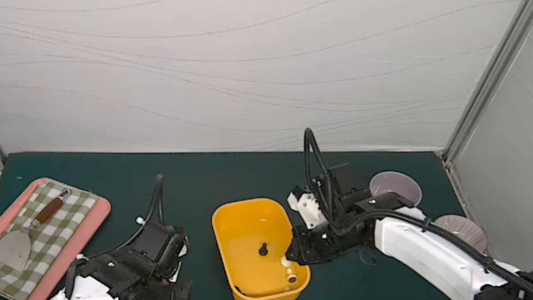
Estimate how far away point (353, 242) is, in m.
0.74
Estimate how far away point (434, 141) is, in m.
1.25
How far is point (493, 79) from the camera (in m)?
1.06
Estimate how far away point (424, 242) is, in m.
0.59
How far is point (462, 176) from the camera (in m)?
1.26
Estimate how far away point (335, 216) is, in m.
0.73
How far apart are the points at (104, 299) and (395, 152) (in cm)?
97.6
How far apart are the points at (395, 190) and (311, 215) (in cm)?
37.6
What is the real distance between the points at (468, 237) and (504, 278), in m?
0.59
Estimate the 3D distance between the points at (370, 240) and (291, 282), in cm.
35.1
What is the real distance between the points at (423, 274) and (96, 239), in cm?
70.4
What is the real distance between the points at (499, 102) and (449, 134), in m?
0.15
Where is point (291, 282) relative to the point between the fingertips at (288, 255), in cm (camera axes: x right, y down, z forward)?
1.9, 6.5, 7.8
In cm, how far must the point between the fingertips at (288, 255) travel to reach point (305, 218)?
10.7
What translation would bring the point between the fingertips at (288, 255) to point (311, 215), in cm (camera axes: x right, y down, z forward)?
3.0, -8.0, -6.6
